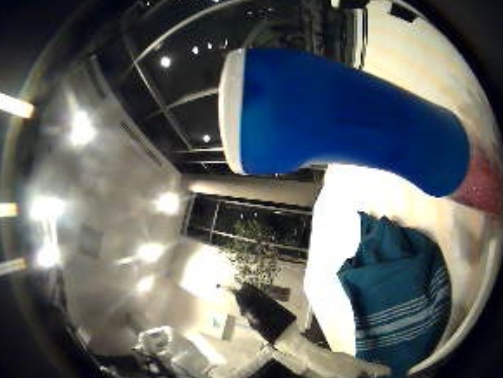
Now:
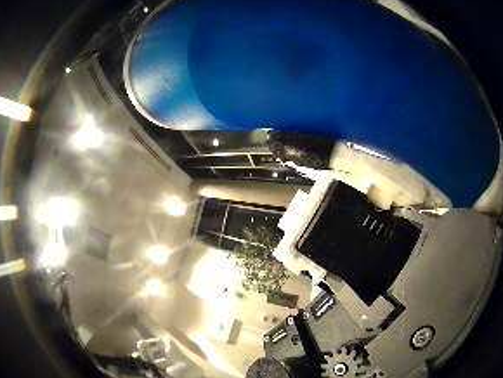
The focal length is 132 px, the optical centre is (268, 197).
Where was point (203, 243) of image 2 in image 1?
[194, 239]
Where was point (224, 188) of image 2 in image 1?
[214, 183]
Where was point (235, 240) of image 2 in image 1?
[225, 235]
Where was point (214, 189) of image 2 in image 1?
[204, 185]
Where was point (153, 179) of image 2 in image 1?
[144, 175]
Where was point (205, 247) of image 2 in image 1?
[196, 243]
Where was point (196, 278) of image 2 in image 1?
[188, 274]
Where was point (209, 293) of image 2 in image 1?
[201, 290]
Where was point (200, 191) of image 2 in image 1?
[190, 187]
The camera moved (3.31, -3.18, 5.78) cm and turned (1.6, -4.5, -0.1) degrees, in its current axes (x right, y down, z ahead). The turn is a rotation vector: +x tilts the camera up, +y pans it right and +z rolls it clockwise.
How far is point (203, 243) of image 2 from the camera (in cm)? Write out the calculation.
Same point in image 1: (194, 239)
Lens distortion: too large to triangulate
Depth by eye ≈ 379.4 cm
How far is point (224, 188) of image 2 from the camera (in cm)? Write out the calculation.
Same point in image 1: (214, 183)
Lens distortion: small
Without the rotation = (214, 183) rotated by (-1.6, 4.5, 0.1) degrees = (226, 187)
Shift in x = 226 − 224 = 2 px, too small to triangulate
Depth by eye ≈ 341.8 cm
